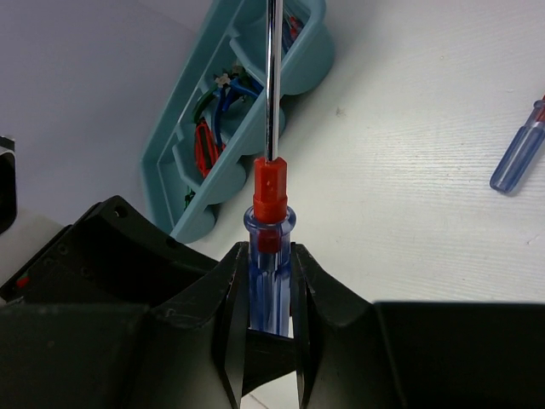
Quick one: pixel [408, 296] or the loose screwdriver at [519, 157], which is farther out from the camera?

pixel [408, 296]

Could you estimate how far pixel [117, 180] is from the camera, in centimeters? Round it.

approx. 76 centimeters

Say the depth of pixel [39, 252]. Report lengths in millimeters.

approx. 157 millimeters

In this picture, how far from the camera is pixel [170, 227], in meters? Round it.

approx. 0.69 meters

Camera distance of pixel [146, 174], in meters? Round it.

approx. 0.76 meters

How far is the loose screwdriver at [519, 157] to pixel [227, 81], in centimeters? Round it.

approx. 44 centimeters

